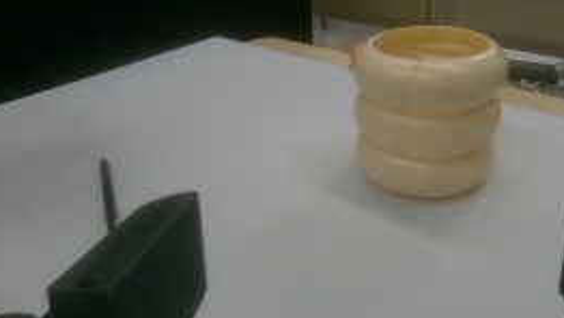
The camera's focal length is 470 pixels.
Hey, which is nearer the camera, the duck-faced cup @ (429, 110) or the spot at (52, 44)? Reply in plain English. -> Between the duck-faced cup @ (429, 110) and the spot at (52, 44), the one more in the foreground is the duck-faced cup @ (429, 110).
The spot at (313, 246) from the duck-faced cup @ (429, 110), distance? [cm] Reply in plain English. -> The distance separating the spot at (313, 246) and the duck-faced cup @ (429, 110) is roughly 11.2 centimeters.
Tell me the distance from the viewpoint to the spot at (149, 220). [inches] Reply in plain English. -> The estimated depth of the spot at (149, 220) from the camera is 3.3 inches.
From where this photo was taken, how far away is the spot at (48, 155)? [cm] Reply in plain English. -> The distance from the camera to the spot at (48, 155) is 43.7 centimeters.
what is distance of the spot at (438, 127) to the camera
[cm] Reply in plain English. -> The distance from the camera to the spot at (438, 127) is 29.0 centimeters.
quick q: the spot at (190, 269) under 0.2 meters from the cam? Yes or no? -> yes
